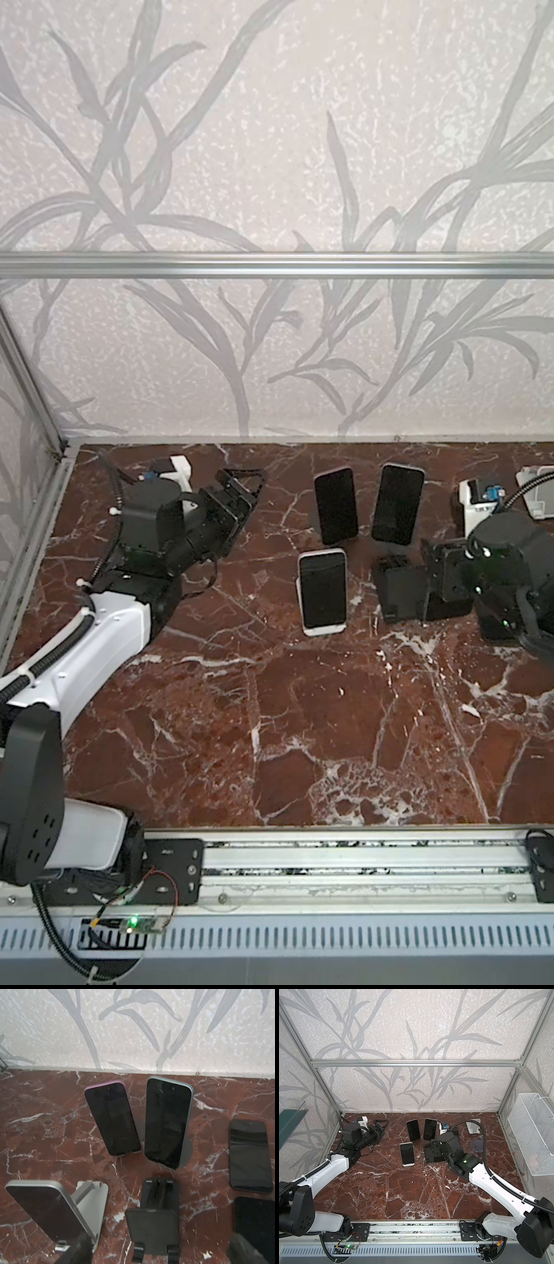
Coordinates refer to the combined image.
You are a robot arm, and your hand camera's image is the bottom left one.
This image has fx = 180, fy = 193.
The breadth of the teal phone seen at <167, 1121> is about 7 cm.
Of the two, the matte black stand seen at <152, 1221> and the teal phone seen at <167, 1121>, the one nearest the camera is the matte black stand.
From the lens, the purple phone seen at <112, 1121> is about 34 cm away.
